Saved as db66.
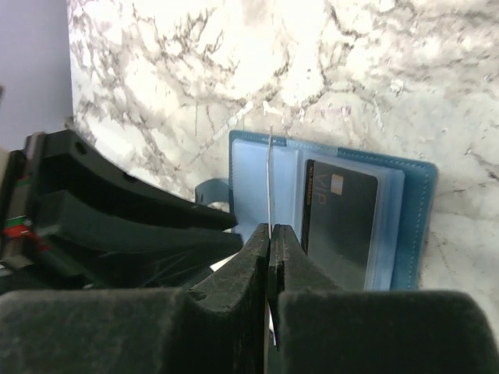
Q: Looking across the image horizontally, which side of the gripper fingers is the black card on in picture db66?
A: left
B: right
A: B
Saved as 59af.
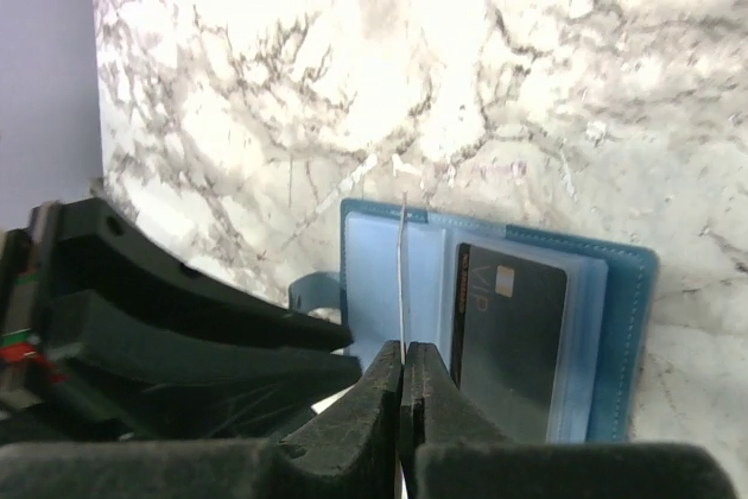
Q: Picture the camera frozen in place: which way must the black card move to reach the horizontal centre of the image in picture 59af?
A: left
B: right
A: A
